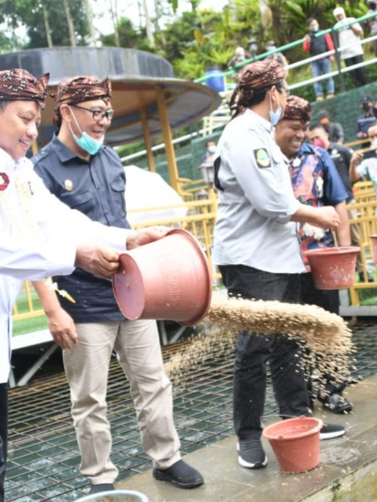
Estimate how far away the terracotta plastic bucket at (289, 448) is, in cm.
286.1
